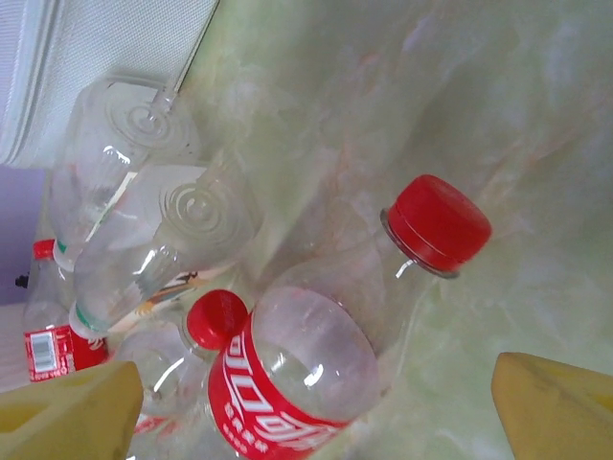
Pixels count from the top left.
Prompt: Does the TCP fall short of the red-cap bottle seen at <325, 345> after 10 centimetres along its heading? Return a boolean.
Response: false

